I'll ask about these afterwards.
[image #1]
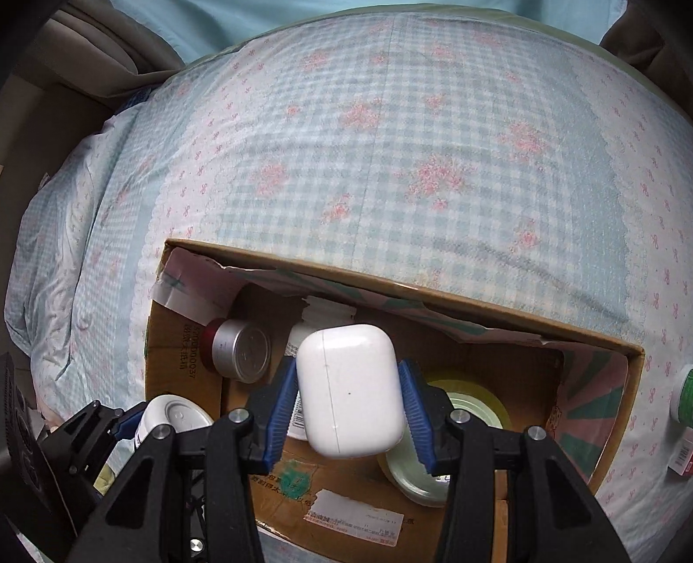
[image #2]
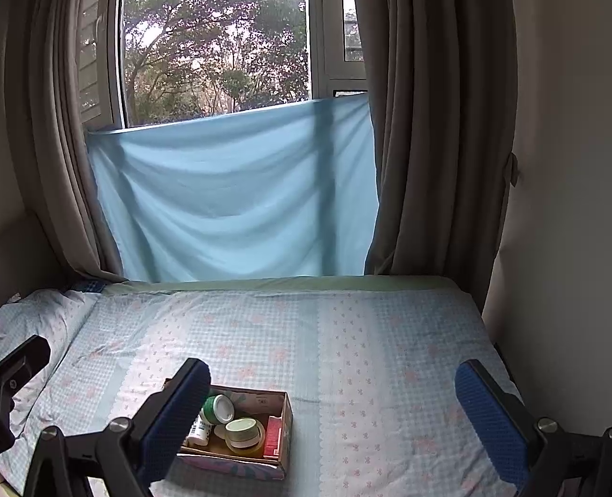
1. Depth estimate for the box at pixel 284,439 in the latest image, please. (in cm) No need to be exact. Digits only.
49
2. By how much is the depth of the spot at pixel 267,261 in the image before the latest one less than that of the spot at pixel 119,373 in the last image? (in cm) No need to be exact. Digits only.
58
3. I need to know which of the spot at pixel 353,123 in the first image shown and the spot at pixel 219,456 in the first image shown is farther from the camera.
spot at pixel 353,123 in the first image shown
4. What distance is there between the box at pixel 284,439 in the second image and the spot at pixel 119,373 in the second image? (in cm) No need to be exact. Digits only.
60
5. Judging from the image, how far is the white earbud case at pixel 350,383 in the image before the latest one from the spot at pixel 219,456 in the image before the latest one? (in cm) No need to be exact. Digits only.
6
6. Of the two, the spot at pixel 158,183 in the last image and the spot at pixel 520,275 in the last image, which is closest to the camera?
spot at pixel 520,275 in the last image
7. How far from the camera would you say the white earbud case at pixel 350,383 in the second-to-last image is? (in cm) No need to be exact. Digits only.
10
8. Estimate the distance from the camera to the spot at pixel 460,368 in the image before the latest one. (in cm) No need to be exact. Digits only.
18
